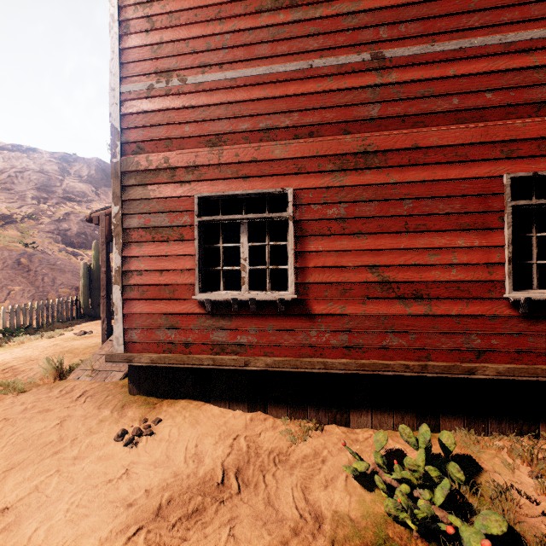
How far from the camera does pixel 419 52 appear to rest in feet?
11.4

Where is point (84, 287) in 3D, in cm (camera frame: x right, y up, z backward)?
(-786, -59, -1141)

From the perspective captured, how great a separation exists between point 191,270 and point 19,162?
4485 cm

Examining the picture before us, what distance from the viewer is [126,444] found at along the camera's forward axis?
10.7 ft

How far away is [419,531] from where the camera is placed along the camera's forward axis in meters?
2.10

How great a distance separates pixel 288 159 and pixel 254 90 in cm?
111

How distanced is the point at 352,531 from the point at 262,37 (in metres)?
5.66

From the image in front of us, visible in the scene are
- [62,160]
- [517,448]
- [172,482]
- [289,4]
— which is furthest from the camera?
[62,160]

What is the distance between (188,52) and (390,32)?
2790 mm

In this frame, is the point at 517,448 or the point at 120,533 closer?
the point at 120,533

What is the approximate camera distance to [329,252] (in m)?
3.68

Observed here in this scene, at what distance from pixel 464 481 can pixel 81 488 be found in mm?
3705

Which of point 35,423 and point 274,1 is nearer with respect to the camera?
point 35,423

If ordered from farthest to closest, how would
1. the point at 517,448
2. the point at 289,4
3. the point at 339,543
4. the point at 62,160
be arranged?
the point at 62,160 > the point at 289,4 > the point at 517,448 > the point at 339,543

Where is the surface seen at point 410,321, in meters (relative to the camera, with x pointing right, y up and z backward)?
(1.78, -0.62, -3.52)

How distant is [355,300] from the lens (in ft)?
11.9

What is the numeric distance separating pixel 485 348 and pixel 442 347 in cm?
49

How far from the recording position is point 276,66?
3.76 meters

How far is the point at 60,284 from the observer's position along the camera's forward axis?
1416cm

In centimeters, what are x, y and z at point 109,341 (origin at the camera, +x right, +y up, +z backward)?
(-355, -149, -593)

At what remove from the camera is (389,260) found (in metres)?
3.55

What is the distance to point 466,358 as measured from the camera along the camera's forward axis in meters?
3.42

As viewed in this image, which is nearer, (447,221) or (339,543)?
(339,543)
